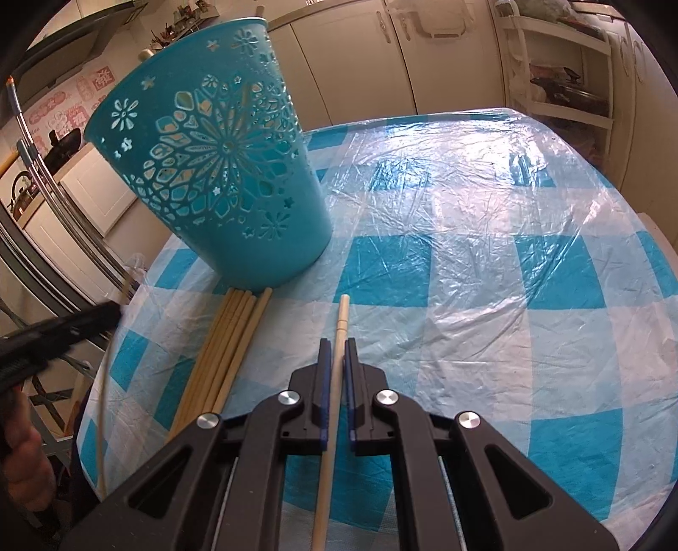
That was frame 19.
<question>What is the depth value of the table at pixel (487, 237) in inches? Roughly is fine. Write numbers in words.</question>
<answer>Six inches.</answer>
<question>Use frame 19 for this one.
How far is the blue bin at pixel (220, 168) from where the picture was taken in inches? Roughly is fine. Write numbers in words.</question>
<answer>Four inches.</answer>
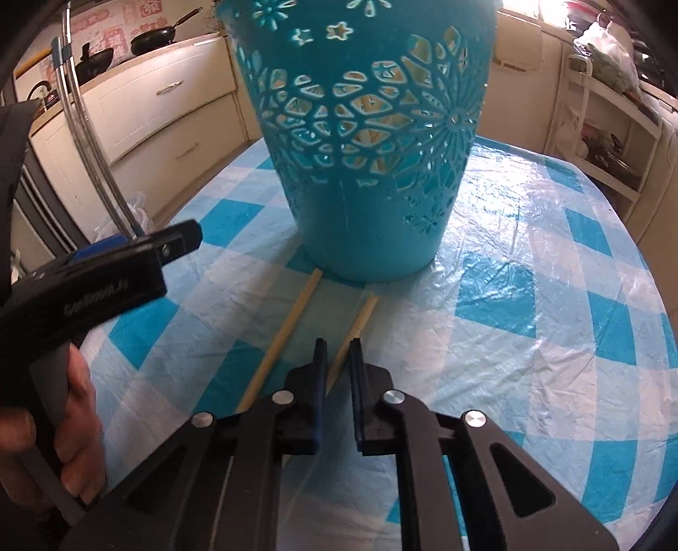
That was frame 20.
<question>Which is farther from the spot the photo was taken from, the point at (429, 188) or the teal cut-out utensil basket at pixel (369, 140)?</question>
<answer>The point at (429, 188).</answer>
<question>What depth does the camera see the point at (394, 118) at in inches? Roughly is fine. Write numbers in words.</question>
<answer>Three inches.</answer>
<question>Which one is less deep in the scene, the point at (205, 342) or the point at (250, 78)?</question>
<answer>The point at (250, 78).</answer>
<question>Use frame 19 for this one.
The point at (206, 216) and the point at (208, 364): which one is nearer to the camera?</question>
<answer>The point at (206, 216).</answer>
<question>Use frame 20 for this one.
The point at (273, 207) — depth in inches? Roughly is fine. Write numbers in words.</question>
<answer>Eight inches.</answer>
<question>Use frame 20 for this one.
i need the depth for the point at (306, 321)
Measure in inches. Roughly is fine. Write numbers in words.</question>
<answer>Six inches.</answer>
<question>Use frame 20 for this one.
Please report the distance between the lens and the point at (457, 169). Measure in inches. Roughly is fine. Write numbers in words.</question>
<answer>Four inches.</answer>
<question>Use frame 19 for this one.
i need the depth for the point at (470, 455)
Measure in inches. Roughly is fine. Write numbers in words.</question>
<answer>Two inches.</answer>
